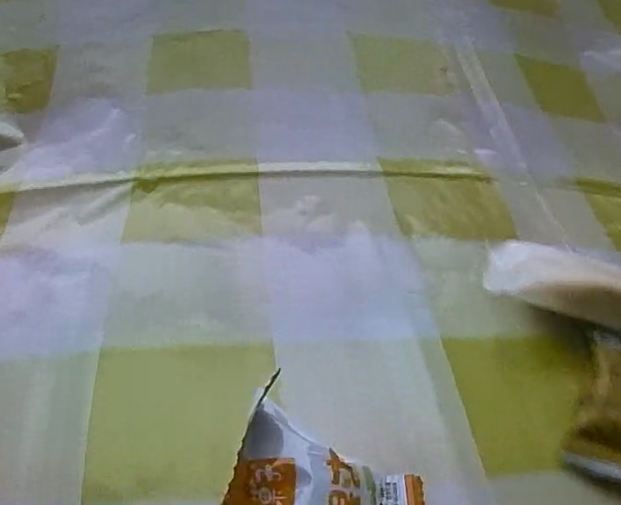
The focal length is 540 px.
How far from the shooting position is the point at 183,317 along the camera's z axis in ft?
0.577

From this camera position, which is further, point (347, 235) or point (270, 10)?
point (270, 10)

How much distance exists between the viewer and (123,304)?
0.179 m

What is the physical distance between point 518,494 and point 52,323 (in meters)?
0.158

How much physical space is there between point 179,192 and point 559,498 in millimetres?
187

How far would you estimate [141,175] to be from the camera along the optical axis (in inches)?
9.38

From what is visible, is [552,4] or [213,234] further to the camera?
[552,4]

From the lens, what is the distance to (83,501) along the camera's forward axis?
122 millimetres

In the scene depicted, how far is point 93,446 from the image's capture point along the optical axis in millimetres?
135

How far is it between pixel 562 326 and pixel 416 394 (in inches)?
2.89

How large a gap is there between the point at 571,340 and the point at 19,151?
0.266 m

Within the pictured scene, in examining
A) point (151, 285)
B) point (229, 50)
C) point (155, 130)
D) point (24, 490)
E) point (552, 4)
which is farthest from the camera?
point (552, 4)

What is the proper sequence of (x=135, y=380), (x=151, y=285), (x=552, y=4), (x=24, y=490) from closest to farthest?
1. (x=24, y=490)
2. (x=135, y=380)
3. (x=151, y=285)
4. (x=552, y=4)

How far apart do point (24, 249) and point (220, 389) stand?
110 mm

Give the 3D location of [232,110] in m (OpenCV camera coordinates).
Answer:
(-0.039, -0.074, 0.271)

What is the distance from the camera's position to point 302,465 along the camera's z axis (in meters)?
0.095

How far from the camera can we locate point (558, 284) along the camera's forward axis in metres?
0.181

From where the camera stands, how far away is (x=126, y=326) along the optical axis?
0.563 ft

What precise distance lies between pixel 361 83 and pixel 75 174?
15.5cm

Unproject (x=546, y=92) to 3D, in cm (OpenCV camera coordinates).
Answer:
(14.6, -11.0, 31.6)

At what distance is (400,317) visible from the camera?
0.605 feet

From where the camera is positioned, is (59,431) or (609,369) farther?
(609,369)

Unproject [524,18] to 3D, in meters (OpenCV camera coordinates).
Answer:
(0.151, -0.181, 0.353)
